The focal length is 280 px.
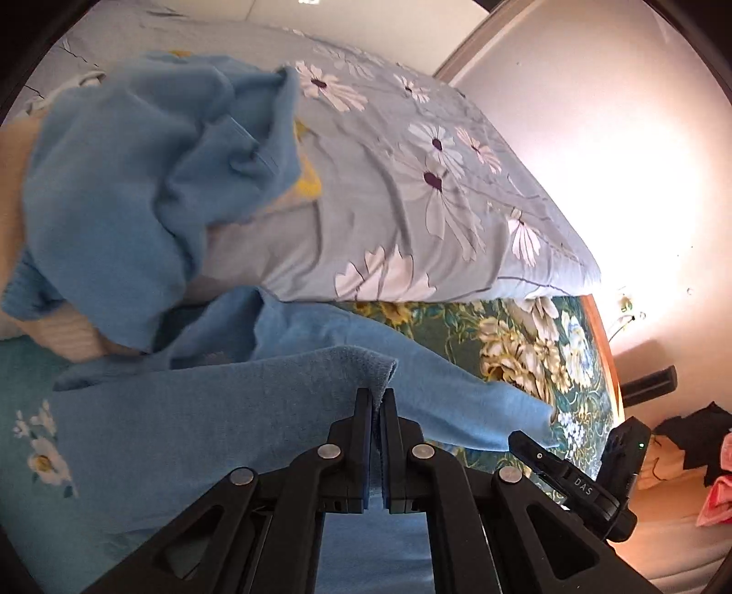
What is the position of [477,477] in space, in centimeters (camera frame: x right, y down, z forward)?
(3.2, 4.7, 6.8)

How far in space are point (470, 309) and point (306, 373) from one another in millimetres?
309

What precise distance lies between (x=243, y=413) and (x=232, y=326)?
0.271 ft

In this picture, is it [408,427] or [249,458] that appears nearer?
[408,427]

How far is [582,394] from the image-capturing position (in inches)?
18.92

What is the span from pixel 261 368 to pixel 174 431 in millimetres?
77

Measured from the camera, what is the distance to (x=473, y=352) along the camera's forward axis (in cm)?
36.1

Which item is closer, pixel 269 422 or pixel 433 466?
pixel 433 466

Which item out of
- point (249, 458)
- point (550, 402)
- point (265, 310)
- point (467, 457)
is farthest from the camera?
point (550, 402)

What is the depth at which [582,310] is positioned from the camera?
63.3 centimetres

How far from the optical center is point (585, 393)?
0.492 m

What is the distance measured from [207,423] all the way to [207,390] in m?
0.021

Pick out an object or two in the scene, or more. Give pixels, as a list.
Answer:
- pale blue daisy-print duvet [412, 183]

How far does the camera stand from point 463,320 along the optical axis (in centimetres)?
37.3

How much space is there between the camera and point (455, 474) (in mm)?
64

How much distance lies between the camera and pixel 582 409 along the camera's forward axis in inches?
18.29

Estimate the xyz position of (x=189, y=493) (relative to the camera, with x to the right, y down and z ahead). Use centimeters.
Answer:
(-11.5, 11.3, 12.5)

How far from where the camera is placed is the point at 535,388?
398mm
